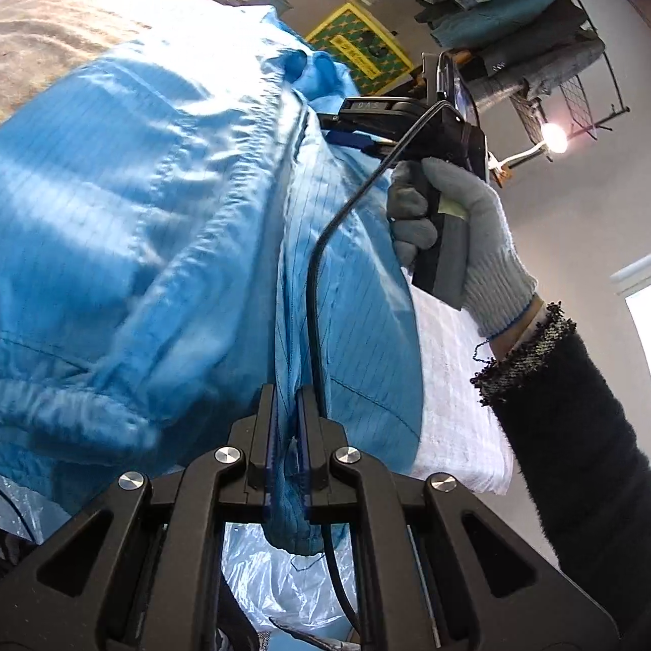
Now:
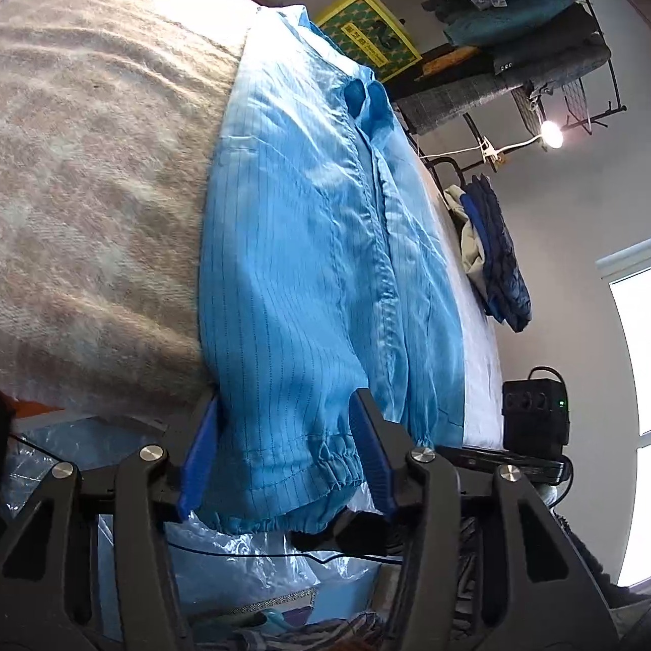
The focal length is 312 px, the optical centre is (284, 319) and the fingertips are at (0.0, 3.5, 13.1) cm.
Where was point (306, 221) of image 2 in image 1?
[142, 133]
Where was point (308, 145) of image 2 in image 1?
[193, 82]
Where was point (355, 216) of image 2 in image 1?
[228, 139]
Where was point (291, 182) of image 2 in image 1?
[139, 100]
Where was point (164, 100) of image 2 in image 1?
[55, 58]
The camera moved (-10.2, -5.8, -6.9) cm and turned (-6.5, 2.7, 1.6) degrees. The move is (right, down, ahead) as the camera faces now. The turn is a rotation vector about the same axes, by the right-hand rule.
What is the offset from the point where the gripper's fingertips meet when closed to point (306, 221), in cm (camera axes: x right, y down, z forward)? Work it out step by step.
In image 1: (142, 133)
Lens distortion: too large to triangulate
Estimated depth: about 17.9 cm
Right of the camera: about 1.3 cm
Down from the camera: about -5.9 cm
From the fingertips = (right, down, depth) - fingertips = (1.3, -5.9, 17.9) - (0.0, 3.5, 13.1) = (1.3, -9.4, 4.8) cm
Between the fingers? no
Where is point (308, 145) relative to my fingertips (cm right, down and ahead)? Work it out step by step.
In image 1: (193, 82)
Lens distortion: too large to triangulate
Estimated depth: about 21.6 cm
Right of the camera: about 1.9 cm
Down from the camera: about -13.6 cm
From the fingertips = (right, down, depth) - fingertips = (1.9, -13.6, 21.6) - (0.0, 3.5, 13.1) = (1.9, -17.1, 8.5) cm
Between the fingers? no
